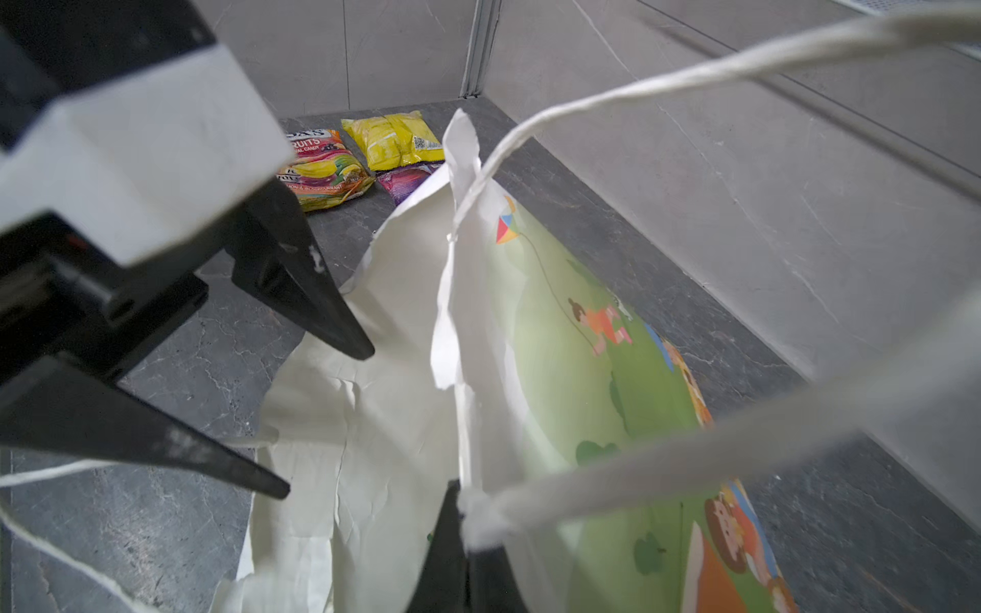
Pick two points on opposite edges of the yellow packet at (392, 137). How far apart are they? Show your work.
True span: about 8.0 cm
Edge pixels: (390, 114), (396, 167)
Span in pixels = sqrt((396 - 390)^2 + (167 - 114)^2) = 53 px
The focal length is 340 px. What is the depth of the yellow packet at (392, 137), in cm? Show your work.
Distance = focal length * true span / span in pixels = 340 * 8.0 / 53 = 51.3 cm
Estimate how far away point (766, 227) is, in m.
0.445
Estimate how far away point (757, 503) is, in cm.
32.6
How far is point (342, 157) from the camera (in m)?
0.455
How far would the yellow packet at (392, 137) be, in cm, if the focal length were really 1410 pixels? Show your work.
Distance = focal length * true span / span in pixels = 1410 * 8.0 / 53 = 212.8 cm
